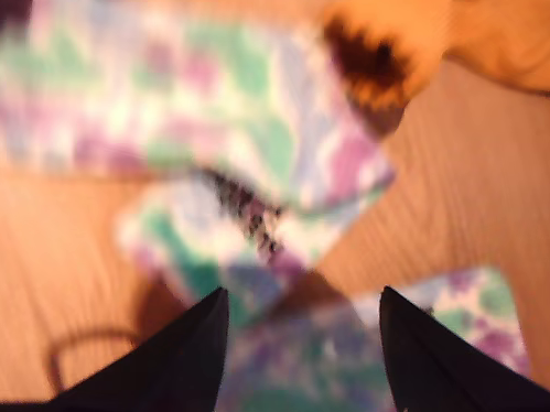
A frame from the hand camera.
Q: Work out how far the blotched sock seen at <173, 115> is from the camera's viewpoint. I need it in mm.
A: 204 millimeters.
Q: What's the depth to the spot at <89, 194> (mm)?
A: 205 millimeters.
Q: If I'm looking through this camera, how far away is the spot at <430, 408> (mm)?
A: 95 millimeters.
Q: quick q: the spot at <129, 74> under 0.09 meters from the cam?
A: No.
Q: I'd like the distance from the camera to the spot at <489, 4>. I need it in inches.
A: 10.7 inches.
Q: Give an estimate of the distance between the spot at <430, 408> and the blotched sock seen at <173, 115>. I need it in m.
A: 0.150 meters.
